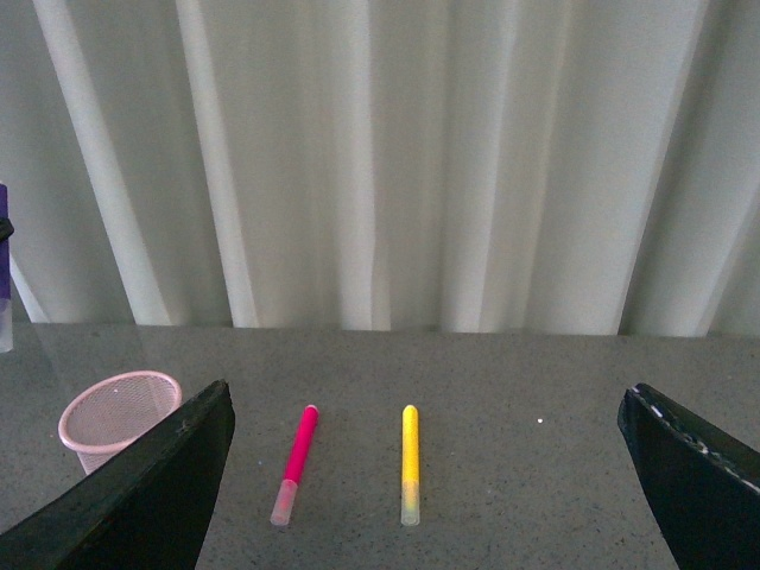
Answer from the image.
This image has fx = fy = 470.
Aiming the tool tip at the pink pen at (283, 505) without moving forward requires 92 mm to the left and 294 mm down.
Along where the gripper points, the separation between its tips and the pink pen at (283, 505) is 183 mm.
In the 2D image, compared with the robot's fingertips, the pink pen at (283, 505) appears lower.
